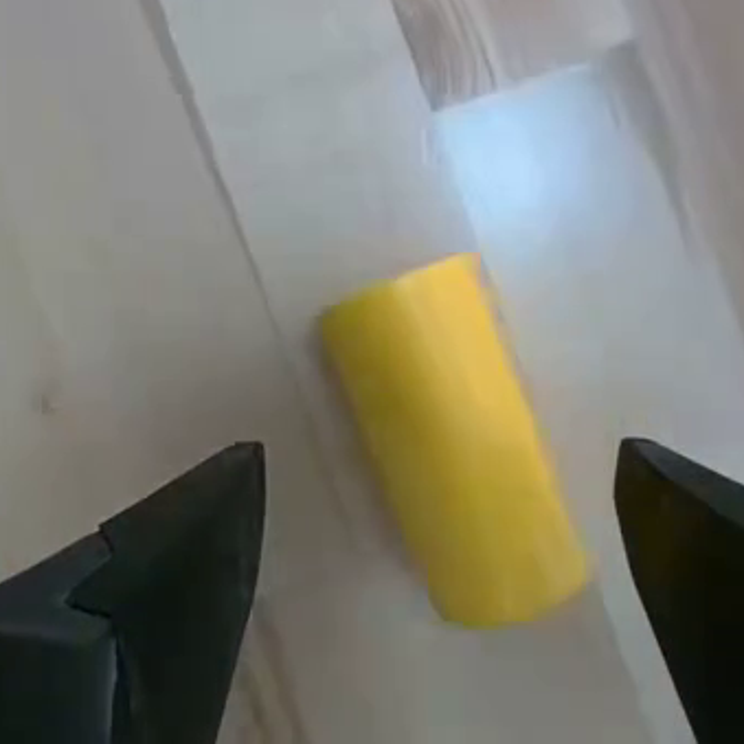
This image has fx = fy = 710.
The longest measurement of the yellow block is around 6.4 cm.
